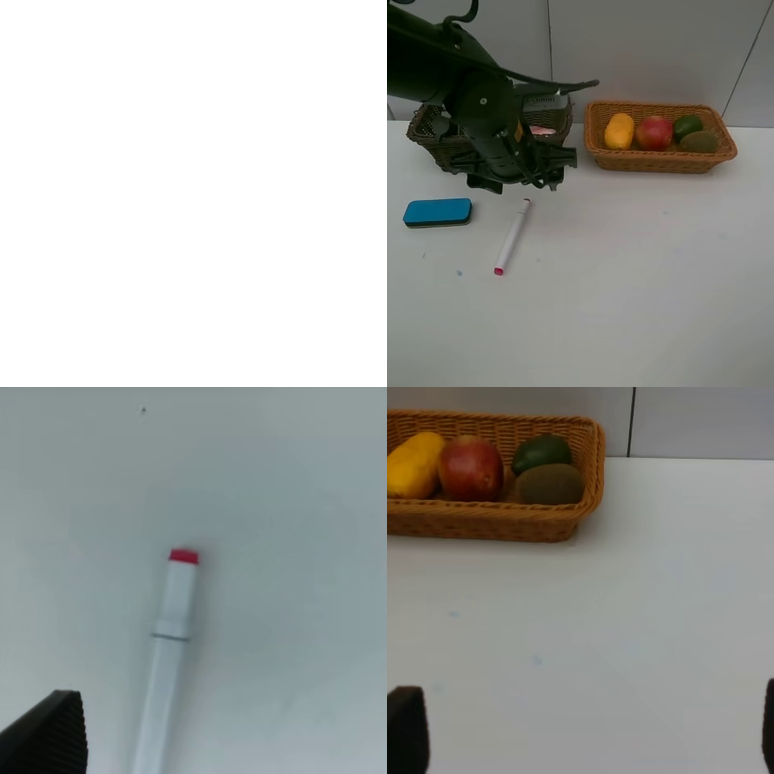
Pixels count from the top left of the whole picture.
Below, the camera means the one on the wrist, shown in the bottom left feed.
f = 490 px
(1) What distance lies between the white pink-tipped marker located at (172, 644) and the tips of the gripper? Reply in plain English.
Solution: Around 0.078 m to the white pink-tipped marker located at (172, 644).
